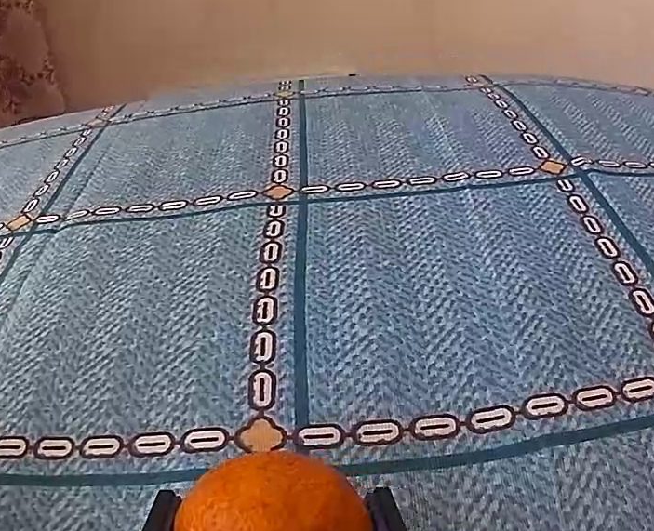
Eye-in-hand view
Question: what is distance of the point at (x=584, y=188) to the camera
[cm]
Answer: about 23.3 centimetres

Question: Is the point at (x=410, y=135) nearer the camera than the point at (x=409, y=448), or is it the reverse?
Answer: the point at (x=409, y=448)

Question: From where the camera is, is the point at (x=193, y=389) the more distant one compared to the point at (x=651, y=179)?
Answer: no

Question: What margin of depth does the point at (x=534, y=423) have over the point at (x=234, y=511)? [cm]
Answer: about 5.4 centimetres

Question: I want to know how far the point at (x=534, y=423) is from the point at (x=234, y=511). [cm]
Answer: about 9.0 centimetres

